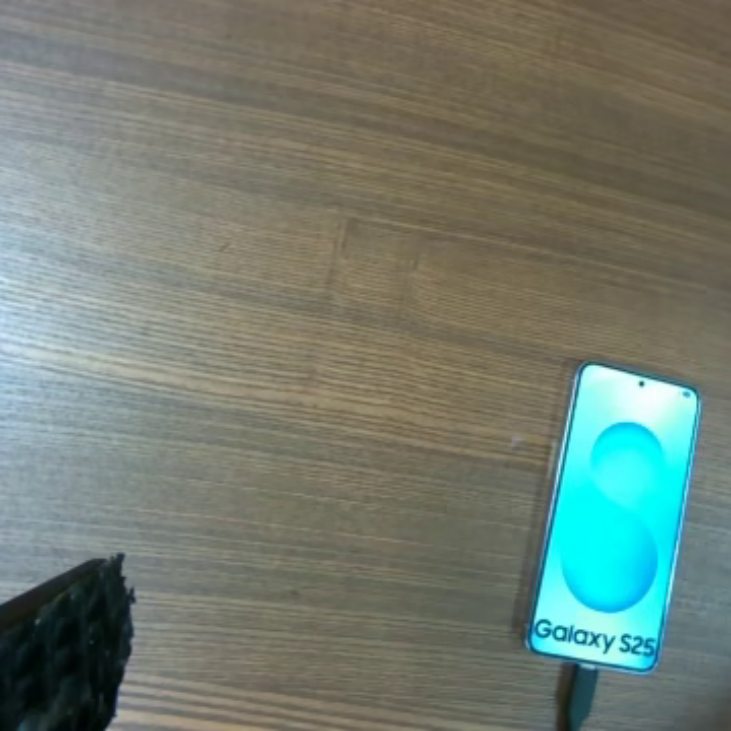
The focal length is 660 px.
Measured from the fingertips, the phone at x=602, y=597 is 254 mm away.
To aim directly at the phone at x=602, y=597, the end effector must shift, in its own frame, down.
